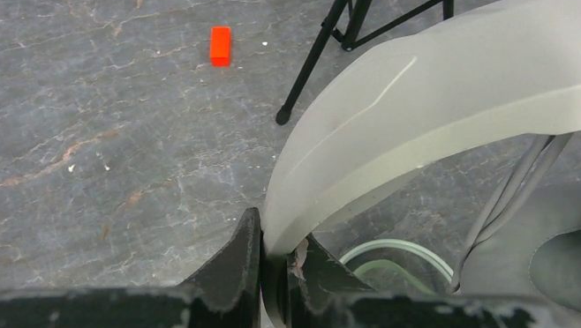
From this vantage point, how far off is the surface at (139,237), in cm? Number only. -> 48.1
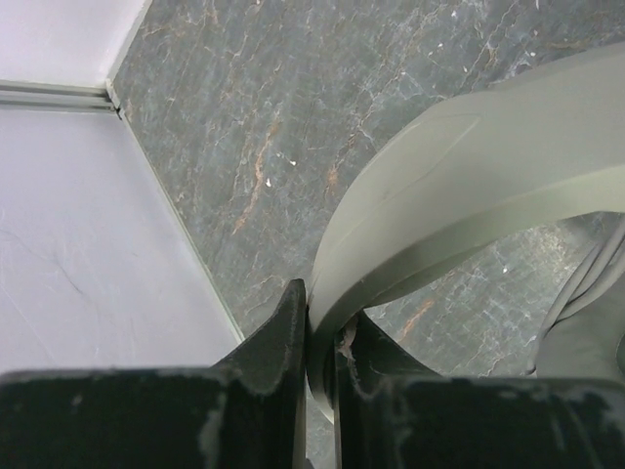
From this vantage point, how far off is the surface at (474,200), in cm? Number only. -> 7.3
